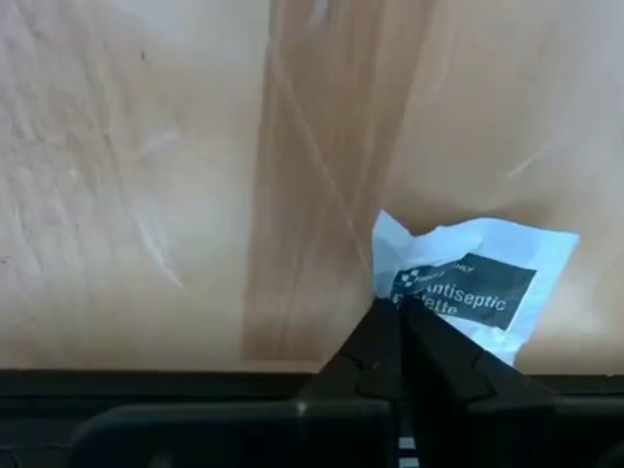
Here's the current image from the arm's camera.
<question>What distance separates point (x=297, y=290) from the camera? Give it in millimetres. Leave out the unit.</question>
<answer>116</answer>
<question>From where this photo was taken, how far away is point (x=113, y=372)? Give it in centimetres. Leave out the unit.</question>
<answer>13.3</answer>
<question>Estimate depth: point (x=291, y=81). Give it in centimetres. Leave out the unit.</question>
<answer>8.2</answer>
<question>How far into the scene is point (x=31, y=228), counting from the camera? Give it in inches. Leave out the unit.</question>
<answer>4.0</answer>
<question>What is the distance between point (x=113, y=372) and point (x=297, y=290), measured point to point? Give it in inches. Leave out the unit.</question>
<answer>2.5</answer>
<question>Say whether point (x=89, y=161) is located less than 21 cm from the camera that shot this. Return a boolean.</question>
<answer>True</answer>
